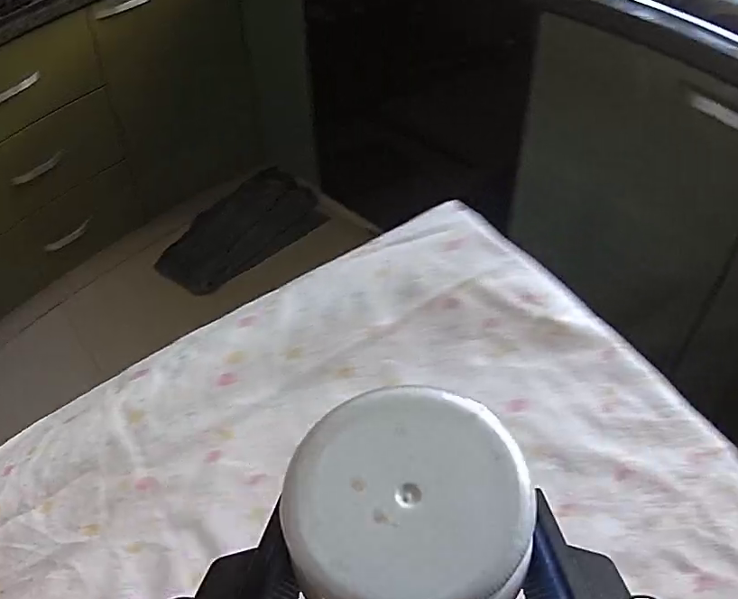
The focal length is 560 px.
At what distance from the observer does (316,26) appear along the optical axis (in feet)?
3.746

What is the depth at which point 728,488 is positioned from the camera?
25.0 cm

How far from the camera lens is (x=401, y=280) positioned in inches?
13.56

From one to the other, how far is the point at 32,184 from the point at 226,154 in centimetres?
57.3

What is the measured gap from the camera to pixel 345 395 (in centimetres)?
30.6

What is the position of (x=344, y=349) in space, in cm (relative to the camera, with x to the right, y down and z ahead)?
(-1.4, 2.9, 32.1)

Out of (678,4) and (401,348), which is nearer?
(401,348)

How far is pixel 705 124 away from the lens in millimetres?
624

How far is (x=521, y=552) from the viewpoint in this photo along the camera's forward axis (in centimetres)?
7.4

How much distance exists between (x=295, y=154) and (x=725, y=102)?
1.145 m

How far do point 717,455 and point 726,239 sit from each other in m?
0.550

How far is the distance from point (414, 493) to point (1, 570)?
0.279m

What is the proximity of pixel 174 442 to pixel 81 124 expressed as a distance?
3.928 feet

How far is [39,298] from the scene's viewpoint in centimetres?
135.7

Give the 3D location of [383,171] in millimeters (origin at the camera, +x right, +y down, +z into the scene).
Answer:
(32, -296, 1260)

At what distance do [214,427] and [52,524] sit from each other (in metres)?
0.108

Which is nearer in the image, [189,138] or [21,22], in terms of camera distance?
[21,22]

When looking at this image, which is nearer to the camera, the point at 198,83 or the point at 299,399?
the point at 299,399

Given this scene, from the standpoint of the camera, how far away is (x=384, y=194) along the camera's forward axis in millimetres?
1311

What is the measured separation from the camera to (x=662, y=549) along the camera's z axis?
0.231m

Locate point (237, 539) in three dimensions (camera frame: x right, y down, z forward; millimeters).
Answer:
(-67, 117, 251)

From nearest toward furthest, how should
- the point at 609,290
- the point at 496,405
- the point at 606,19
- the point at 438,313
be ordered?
the point at 496,405 < the point at 438,313 < the point at 606,19 < the point at 609,290

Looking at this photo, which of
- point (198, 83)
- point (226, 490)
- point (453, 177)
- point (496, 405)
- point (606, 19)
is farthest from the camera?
point (198, 83)
